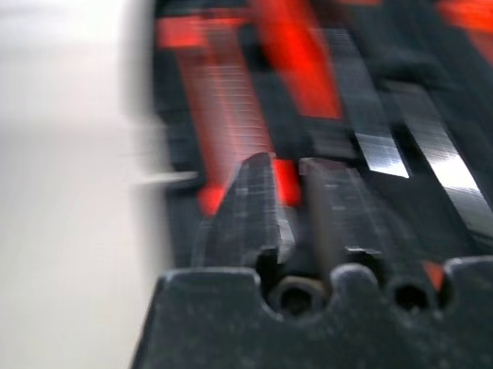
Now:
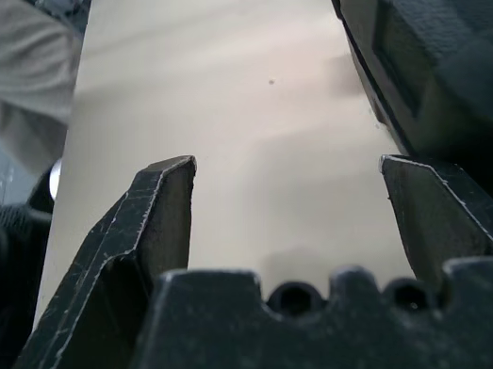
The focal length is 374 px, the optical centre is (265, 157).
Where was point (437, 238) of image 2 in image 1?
on the gripper
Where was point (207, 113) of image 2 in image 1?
[54, 204]
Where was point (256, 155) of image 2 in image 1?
[87, 280]
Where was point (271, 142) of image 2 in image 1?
[106, 267]
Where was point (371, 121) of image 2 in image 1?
hidden
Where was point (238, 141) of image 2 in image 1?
[75, 254]
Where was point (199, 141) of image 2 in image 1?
[36, 241]
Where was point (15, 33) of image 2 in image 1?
out of view
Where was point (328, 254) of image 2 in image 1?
out of view
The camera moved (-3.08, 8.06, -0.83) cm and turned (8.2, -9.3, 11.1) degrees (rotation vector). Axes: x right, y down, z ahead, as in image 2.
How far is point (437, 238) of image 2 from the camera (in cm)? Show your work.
Match in image 1: it moves with the camera, so can't triangulate
Estimated depth ≈ 7.4 cm
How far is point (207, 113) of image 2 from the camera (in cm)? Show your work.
Match in image 1: (54, 204)
Lens distortion: small
Corrected for the turn = (54, 204) rotated by (-8.2, 9.3, -11.1) degrees = (139, 287)
Parallax in y = 287 - 113 = 174 px
Pixels from centre = 287 - 157 = 130 px
Depth = (focal length * move down - pixels from centre * move ahead) / parallax = (374 * 8.06 - 130 * (-0.83)) / 174 = (3014.44 - (-107.9)) / 174 = 3122.34 / 174 = 17.9 cm
